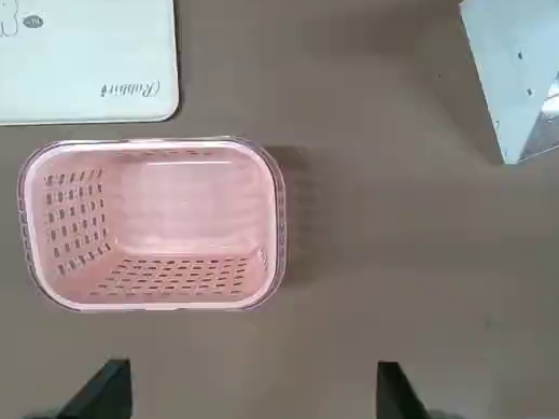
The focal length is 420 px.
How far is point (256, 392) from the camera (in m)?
0.704
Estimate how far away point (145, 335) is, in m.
0.684
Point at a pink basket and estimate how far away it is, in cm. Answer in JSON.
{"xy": [149, 225], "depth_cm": 64.3}
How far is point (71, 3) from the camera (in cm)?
57.8
